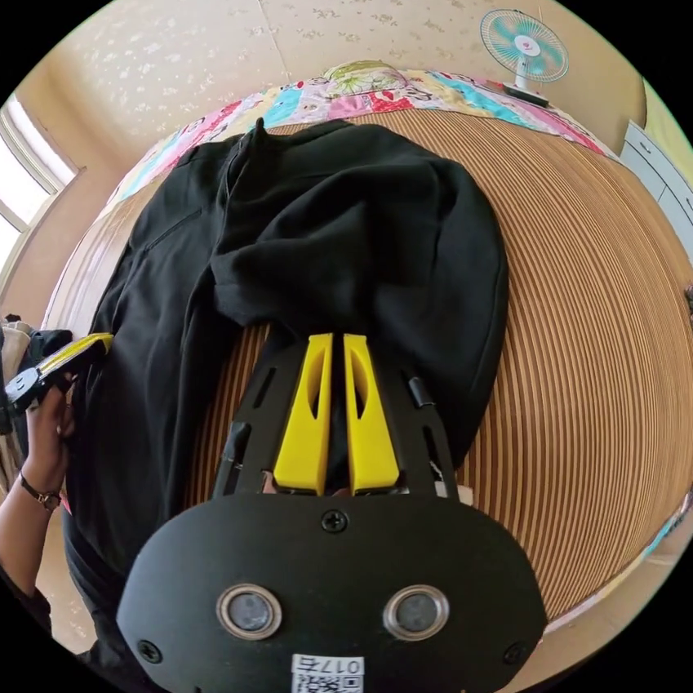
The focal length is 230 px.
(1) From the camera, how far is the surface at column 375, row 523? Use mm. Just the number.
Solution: 44
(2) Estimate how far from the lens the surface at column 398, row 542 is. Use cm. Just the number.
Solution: 4.0
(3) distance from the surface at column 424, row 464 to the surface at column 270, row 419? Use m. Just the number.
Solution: 0.053
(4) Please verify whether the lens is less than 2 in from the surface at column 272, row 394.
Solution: no
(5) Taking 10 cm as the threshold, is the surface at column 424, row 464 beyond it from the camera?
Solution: no
